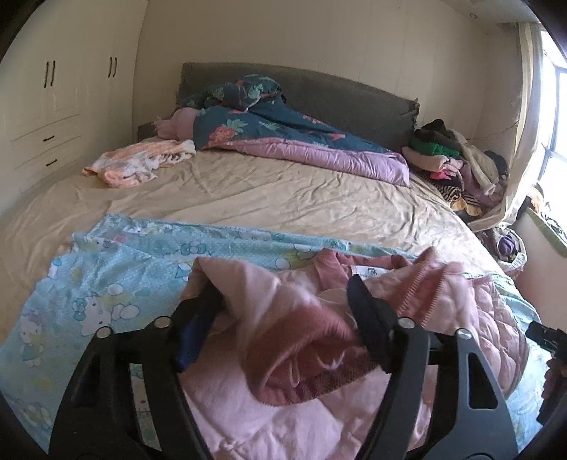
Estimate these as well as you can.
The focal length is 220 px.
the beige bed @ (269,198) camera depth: 65.8 centimeters.
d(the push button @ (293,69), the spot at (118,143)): No push button in this image.
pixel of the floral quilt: (284,134)
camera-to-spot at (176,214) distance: 50.4 centimeters.
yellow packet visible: No.
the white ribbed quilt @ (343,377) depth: Not in view.
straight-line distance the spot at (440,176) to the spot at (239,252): 153.5 centimeters.
